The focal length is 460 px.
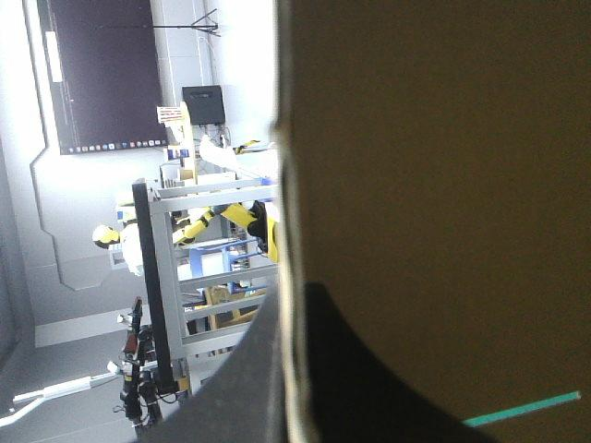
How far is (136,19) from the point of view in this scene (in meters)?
5.999

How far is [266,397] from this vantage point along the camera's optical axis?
0.226ft

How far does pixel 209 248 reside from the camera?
6457 mm

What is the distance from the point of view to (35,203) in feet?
20.036

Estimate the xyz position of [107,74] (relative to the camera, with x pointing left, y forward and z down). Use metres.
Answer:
(2.409, 6.015, -1.632)

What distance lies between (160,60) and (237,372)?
6.625 metres

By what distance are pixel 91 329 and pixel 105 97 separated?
3218mm

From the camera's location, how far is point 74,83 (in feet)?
19.430

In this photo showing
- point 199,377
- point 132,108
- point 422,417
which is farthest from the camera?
point 132,108

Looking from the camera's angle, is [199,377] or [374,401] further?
[199,377]

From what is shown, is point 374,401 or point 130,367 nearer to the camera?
point 374,401

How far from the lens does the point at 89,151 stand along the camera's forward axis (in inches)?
241.96

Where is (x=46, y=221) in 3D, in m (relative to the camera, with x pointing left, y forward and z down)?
(3.272, 6.149, 0.309)

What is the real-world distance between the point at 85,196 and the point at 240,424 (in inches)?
266.48

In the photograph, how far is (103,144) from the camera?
6141 millimetres

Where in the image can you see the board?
(434, 184)

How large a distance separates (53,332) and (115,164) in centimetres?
249.8

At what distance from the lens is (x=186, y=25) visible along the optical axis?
20.253 feet
